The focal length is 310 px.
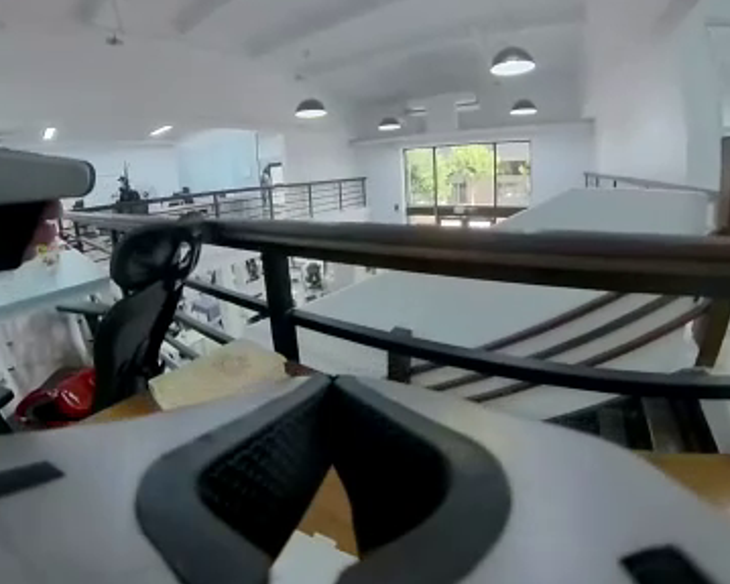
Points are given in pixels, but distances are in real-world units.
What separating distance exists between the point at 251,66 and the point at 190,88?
1197 millimetres

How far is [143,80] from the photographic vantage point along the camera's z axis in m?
3.329

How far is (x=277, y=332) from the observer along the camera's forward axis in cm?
77.1

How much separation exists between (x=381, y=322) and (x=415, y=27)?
14.010 feet

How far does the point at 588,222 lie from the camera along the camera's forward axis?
1.522 metres

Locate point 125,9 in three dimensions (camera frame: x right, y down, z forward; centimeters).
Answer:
(-304.7, -339.3, 214.7)

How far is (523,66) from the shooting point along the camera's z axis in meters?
2.550

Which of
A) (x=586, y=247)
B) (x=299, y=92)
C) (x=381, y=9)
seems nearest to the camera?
(x=586, y=247)

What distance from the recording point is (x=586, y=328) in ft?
5.453

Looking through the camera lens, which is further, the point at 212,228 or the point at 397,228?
the point at 212,228

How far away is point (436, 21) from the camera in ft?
10.894

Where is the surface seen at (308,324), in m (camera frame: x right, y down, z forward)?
(-0.132, 0.078, 0.724)

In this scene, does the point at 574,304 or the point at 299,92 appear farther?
the point at 299,92

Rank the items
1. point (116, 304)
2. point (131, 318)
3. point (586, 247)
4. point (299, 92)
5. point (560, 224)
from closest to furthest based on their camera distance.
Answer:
point (586, 247), point (116, 304), point (131, 318), point (560, 224), point (299, 92)

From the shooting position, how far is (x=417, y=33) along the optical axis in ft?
12.093

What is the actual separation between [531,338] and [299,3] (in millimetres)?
4541

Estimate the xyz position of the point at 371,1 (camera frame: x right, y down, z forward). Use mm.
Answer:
(152, -3728, 2887)

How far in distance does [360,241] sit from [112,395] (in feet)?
2.086

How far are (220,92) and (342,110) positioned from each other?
8.185 feet

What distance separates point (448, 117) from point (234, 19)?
13.484ft

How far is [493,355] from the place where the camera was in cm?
54.4

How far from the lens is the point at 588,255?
372mm
